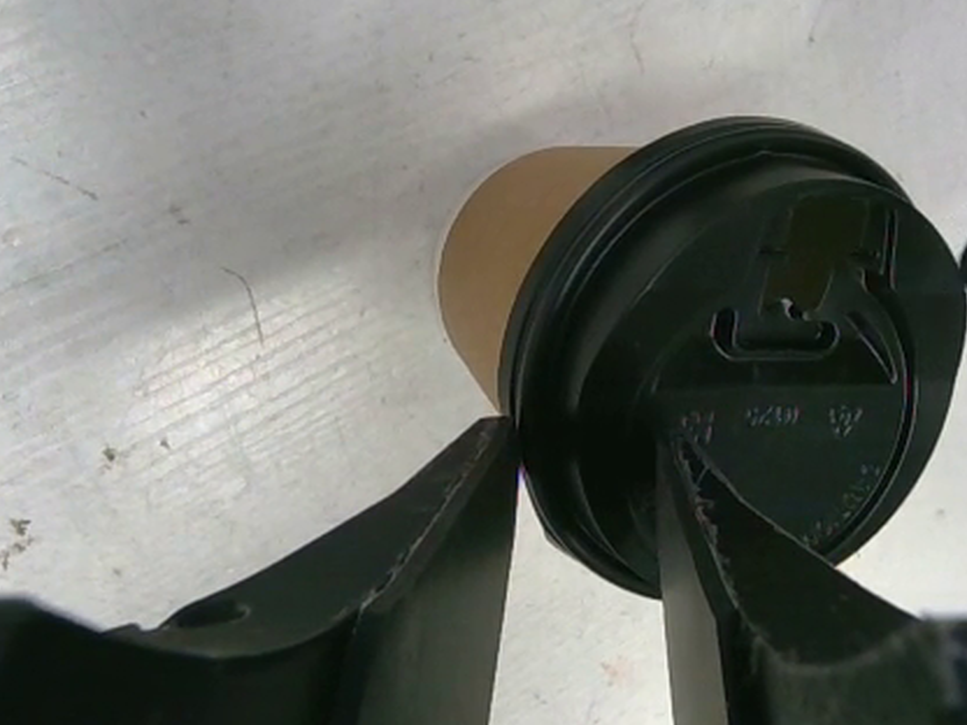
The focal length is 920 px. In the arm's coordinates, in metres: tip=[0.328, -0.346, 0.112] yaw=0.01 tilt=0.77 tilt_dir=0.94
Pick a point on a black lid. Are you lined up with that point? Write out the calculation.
Black lid: at (745, 293)
Where the gripper would land if it went straight down: (583, 445)
Error right in the picture ≈ 0.025 m
Error up in the picture ≈ 0.025 m
Picture right, in the arm's axes = (cos(yaw), sin(yaw)) = (cos(0.01), sin(0.01)) = (1.000, 0.010)
Picture up, in the arm's axes = (-sin(yaw), cos(yaw)) = (-0.010, 1.000)
Move = error right × picture right + error up × picture up = 0.025 × (1.000, 0.010) + 0.025 × (-0.010, 1.000) = (0.025, 0.025) m
Goal = tip + move = (0.328, -0.346) + (0.025, 0.025) = (0.353, -0.321) m
Distance to move = √(0.025² + 0.025²) = 0.035 m
Lined up (within 0.02 m)? 0.035 ≥ 0.02, so no
